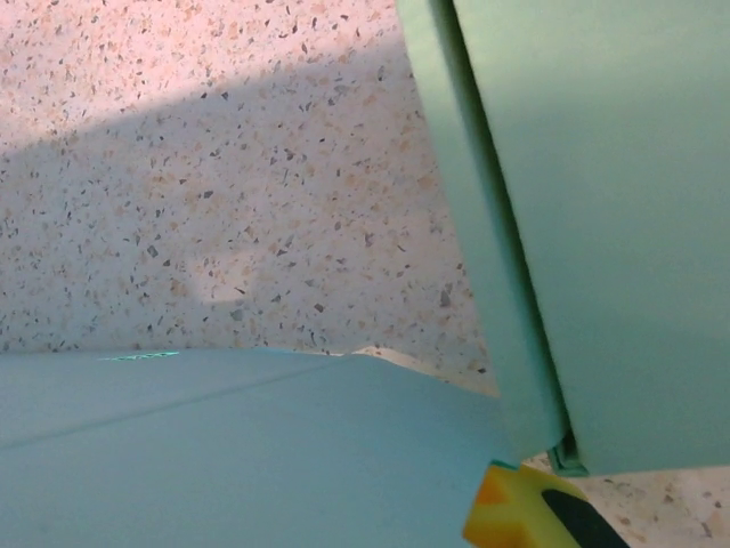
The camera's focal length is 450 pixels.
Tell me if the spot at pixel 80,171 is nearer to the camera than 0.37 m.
Yes
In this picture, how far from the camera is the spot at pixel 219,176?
0.138 m
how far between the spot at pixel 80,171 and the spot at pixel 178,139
0.047 m
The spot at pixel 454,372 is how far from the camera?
0.108 m
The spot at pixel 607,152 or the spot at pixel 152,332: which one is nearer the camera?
The spot at pixel 607,152
